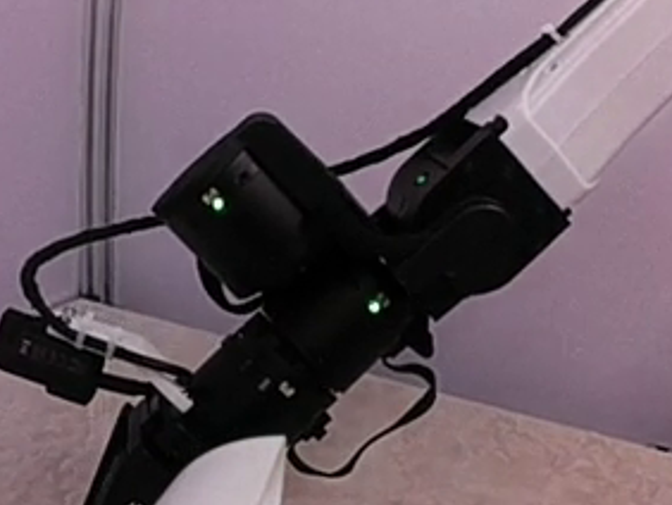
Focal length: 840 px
Who's farther from the camera here, point <277, 20> or point <251, 177>? Format: JSON Answer: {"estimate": "point <277, 20>"}
Camera-to-point <561, 418> range? (Unit: centimetres) Format: JSON Answer: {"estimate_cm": 78.0}
From where this photo was taken, how far away is point <534, 172>? (Unit: centimetres) Format: JSON Answer: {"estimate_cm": 36.0}
Find the depth of point <256, 387>. (Unit: centimetres) Format: JSON Answer: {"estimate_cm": 37.0}
Is point <120, 72> farther from the camera than point <563, 403>? Format: JSON Answer: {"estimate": true}
Next, the distance between point <534, 172> and point <561, 418>. (Unit: centimetres) Format: JSON Answer: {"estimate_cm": 48.0}
